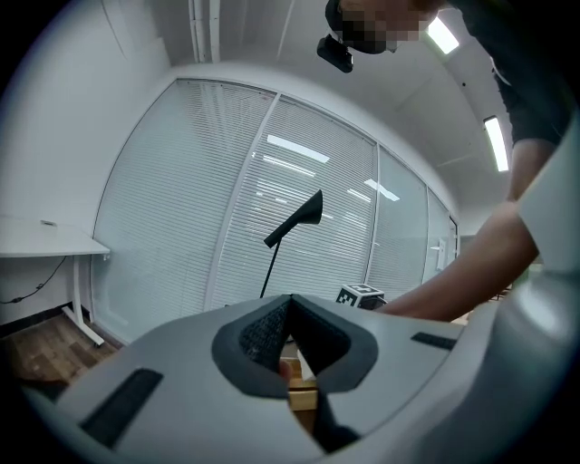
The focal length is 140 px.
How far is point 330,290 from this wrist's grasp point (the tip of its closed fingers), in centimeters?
91.4

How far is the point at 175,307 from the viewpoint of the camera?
0.636 meters

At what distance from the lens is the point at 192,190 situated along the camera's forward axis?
2.326 ft

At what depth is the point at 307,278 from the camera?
33.88 inches

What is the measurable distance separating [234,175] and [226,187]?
9.1 cm

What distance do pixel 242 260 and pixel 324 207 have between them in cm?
63.8

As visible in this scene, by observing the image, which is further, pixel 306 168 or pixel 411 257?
pixel 411 257

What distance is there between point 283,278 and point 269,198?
504 millimetres

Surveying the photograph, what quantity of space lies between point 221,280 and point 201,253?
7.77 inches

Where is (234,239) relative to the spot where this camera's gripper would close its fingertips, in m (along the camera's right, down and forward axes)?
(-0.329, 0.002, 0.657)

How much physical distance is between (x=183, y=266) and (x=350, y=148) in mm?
1529

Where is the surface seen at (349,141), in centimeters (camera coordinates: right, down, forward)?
(53.6, -79.1, 104.2)

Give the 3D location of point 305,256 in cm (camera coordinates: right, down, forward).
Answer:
(10.7, 17.2, 86.6)

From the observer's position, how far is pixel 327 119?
1007 mm

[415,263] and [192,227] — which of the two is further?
[415,263]

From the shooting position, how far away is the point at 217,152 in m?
0.755

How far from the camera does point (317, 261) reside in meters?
0.885

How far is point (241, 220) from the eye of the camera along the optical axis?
2.573ft

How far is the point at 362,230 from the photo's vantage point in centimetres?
99.9

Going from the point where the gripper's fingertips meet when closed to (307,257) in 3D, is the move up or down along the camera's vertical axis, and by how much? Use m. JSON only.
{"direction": "down", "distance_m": 0.126}

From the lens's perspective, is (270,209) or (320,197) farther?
(270,209)

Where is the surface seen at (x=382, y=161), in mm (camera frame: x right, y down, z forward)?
(943, -691, 1140)

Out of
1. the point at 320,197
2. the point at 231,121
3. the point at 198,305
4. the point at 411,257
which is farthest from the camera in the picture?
the point at 411,257

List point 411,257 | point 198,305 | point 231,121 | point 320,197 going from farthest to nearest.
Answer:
point 411,257, point 231,121, point 198,305, point 320,197

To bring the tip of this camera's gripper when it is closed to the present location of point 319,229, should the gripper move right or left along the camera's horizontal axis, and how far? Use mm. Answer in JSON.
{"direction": "right", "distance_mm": 194}

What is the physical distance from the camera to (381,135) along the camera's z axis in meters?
1.179

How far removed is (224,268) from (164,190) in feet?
2.026
